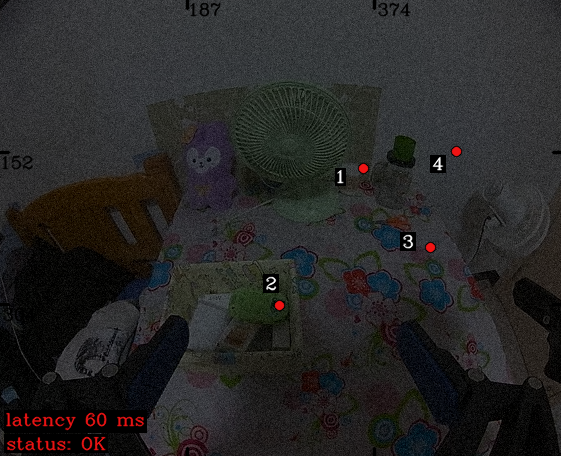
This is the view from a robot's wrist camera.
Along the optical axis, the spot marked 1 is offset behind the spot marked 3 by 0.184 meters.
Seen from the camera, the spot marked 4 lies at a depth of 0.627 meters.
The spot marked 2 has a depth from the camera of 0.369 meters.
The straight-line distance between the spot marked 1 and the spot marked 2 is 0.493 meters.
